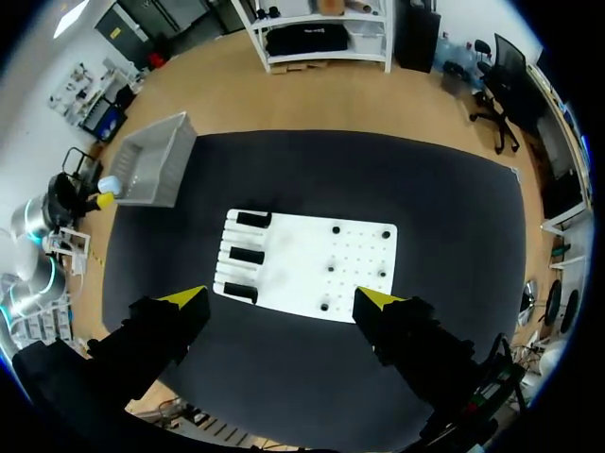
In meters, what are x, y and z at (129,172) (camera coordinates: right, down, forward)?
(-0.536, -0.162, 0.496)

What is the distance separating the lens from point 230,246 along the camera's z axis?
346 mm

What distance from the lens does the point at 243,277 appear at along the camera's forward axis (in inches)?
12.83

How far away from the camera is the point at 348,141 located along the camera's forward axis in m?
0.35

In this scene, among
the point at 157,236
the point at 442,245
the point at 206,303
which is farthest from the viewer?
the point at 157,236

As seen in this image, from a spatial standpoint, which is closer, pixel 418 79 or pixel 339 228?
pixel 339 228

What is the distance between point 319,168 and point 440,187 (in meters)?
0.23

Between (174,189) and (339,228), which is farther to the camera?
(174,189)

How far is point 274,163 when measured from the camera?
37.4cm

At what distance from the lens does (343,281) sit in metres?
0.29

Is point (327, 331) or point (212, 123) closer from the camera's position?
point (327, 331)

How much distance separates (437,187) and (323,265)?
24.9 cm

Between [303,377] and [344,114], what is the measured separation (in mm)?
1446

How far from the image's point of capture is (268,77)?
152.2 cm

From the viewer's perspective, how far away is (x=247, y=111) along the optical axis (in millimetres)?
1452

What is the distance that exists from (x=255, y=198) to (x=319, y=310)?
224mm

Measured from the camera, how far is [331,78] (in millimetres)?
1351

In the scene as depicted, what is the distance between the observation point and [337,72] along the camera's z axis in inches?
53.55

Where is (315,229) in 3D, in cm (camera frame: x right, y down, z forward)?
(4.1, 1.5, 31.9)

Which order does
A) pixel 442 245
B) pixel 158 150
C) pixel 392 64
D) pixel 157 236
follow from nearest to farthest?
pixel 442 245
pixel 157 236
pixel 158 150
pixel 392 64

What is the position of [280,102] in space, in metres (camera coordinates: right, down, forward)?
(-0.073, -0.942, 1.396)

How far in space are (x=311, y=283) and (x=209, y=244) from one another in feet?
0.68

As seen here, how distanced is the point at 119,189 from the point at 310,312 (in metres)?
0.66
